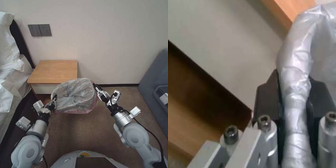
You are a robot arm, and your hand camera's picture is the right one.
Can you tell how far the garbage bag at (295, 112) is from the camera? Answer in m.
around 0.100 m

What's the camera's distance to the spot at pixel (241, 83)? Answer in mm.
around 328 mm

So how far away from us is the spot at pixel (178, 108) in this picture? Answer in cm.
around 49.7 cm

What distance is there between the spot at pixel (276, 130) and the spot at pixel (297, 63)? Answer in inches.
around 1.5 in

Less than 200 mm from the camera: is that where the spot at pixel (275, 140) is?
yes

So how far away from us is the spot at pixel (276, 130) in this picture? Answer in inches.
around 3.6 in

